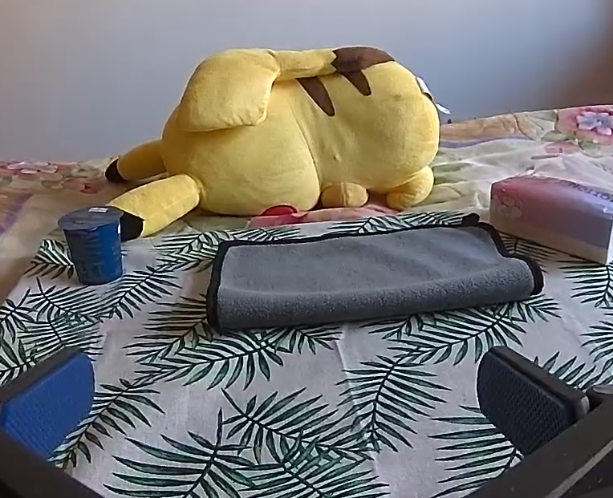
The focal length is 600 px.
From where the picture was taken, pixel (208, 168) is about 743 millimetres away.
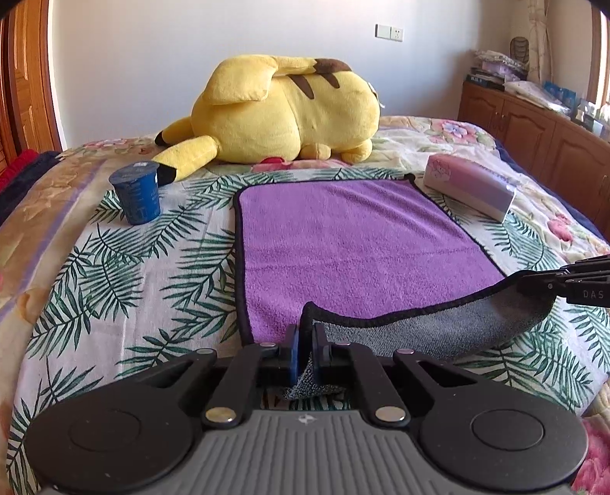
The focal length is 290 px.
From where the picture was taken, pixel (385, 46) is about 1269 millimetres away.
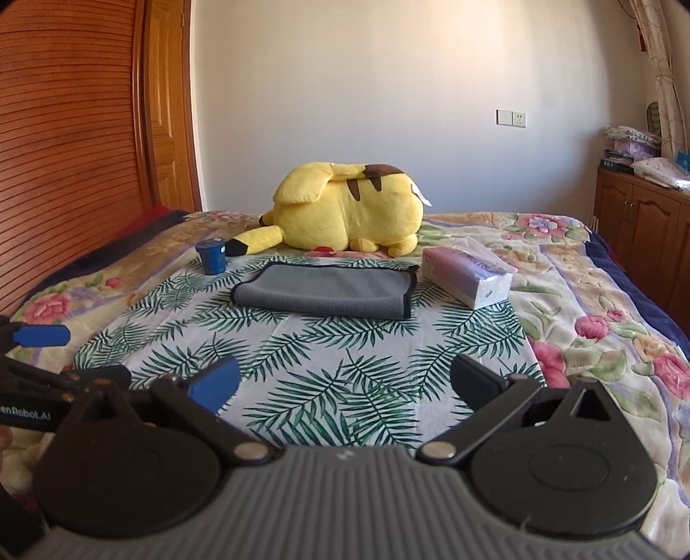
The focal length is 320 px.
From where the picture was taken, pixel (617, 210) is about 1170 millimetres away.
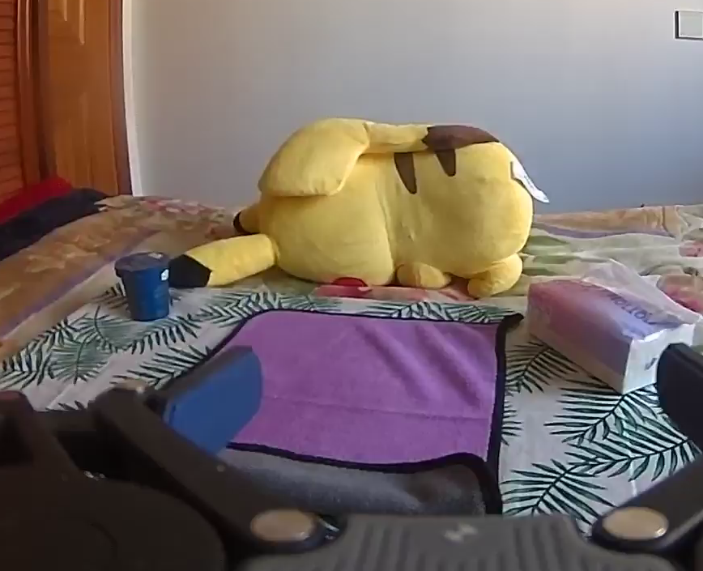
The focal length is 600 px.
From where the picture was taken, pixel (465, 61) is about 1640 millimetres away.
